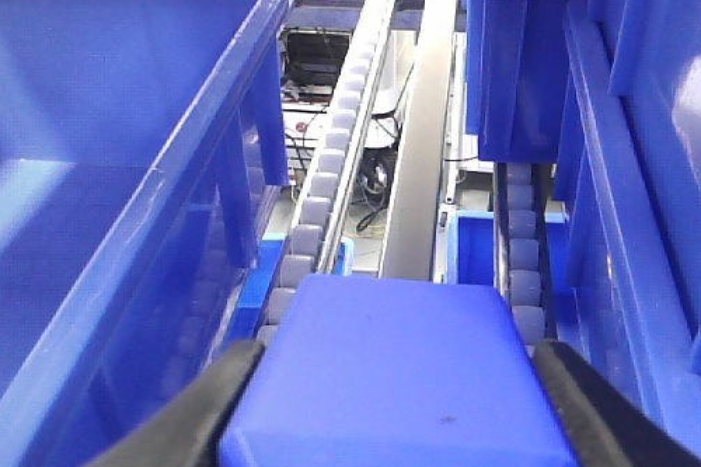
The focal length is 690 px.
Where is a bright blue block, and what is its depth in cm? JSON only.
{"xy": [394, 445], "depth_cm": 8.0}
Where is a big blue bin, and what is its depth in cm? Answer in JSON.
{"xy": [119, 164], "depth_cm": 61.4}
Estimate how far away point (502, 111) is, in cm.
57.6
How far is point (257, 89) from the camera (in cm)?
48.0
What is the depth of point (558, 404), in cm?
9.5
